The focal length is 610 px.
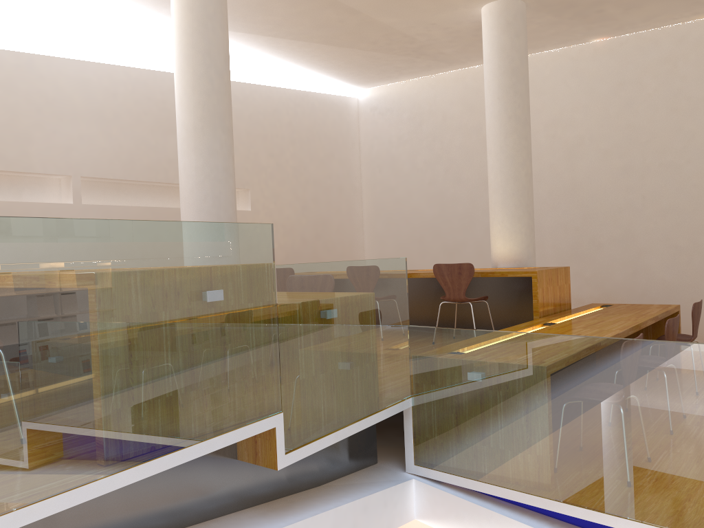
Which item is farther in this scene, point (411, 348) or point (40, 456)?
point (411, 348)

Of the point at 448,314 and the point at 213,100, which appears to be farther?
the point at 448,314

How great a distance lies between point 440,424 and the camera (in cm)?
323

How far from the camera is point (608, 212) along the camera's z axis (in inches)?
273

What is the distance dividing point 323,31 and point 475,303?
3314 mm

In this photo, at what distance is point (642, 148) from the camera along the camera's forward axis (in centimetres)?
669

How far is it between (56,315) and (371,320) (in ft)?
5.39

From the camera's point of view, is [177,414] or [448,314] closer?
[177,414]

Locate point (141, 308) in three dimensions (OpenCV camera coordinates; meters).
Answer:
(-0.67, 0.14, 1.93)

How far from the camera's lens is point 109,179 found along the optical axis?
6.03m

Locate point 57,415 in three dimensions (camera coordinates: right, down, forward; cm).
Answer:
(-82, 42, 169)

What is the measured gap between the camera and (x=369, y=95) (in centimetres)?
896

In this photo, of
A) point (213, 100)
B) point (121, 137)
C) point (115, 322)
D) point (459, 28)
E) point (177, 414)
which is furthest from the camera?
point (459, 28)

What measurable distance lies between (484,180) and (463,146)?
556mm

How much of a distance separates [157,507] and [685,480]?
2.06 m

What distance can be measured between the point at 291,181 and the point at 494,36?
320 centimetres

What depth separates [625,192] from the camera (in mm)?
6816

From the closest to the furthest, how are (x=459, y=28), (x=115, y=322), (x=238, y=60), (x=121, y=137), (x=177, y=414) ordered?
1. (x=115, y=322)
2. (x=177, y=414)
3. (x=121, y=137)
4. (x=459, y=28)
5. (x=238, y=60)

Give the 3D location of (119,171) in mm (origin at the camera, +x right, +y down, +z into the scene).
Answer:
(-2301, -914, 6027)

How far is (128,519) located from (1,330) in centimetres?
93

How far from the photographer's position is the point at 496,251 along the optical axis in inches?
235

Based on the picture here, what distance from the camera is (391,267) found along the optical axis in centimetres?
323

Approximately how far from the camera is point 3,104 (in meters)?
5.20
